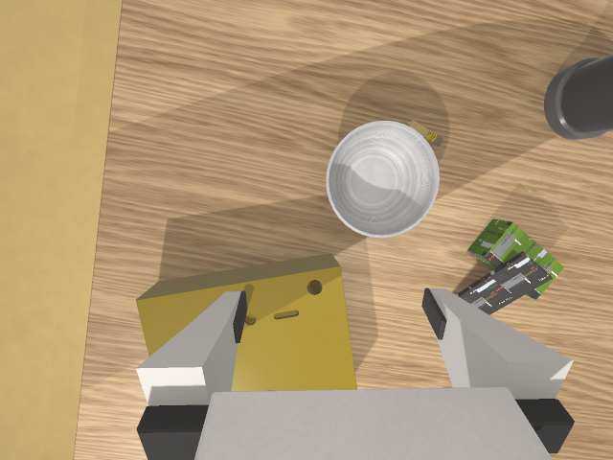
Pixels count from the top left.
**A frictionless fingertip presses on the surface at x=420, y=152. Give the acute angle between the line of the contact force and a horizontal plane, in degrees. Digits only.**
23

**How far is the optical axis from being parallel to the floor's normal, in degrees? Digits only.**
9

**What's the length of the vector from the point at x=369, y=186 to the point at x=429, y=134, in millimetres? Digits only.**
90

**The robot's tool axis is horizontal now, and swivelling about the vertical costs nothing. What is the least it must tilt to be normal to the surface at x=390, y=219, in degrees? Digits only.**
36

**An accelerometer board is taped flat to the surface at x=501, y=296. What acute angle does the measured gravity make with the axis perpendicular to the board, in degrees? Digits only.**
28

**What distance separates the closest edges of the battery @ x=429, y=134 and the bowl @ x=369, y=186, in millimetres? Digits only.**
25

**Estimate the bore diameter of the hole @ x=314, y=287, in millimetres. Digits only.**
16

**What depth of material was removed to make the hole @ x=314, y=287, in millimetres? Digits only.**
30

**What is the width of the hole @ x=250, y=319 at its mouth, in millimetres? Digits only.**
12

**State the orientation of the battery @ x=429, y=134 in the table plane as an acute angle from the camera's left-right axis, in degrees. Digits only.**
29

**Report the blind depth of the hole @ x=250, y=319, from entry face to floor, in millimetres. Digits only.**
5

